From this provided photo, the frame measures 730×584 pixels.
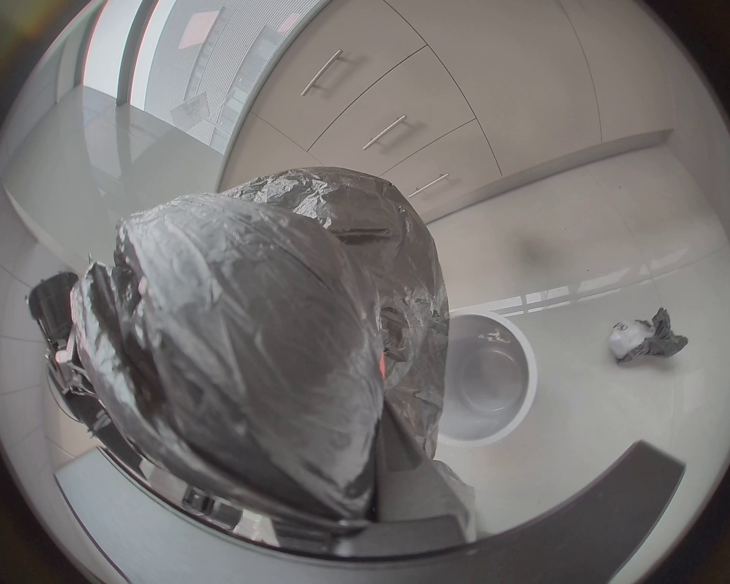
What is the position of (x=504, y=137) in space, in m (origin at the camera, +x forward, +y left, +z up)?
(0.382, -0.385, 0.426)

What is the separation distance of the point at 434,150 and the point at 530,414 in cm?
73.8

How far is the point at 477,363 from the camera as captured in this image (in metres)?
0.470

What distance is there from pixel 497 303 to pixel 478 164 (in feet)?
1.377

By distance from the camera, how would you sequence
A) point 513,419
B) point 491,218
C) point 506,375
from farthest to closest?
point 491,218, point 506,375, point 513,419

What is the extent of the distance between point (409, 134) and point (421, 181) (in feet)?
0.545

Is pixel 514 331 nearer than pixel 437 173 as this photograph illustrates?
Yes

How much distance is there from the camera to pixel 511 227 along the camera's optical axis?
0.539 metres

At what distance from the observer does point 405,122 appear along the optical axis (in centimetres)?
41.5

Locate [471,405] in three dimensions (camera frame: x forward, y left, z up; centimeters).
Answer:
(43.1, -27.7, -29.3)

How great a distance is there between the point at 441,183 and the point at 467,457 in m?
0.813

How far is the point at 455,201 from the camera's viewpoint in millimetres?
654

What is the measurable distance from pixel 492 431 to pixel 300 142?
2.719 ft

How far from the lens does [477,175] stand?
0.515 meters

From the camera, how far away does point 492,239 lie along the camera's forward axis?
0.577 meters

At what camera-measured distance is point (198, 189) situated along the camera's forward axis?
87.5 centimetres

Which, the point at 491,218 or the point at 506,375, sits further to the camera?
the point at 491,218

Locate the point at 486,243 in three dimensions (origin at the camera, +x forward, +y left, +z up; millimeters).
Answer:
(590, -410, 167)

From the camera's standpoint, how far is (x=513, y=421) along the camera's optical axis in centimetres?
20.4

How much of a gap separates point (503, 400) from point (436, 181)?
25.76 inches

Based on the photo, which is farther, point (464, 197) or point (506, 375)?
point (464, 197)

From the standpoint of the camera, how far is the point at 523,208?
1.711 ft

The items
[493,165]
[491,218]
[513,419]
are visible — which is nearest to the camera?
[513,419]
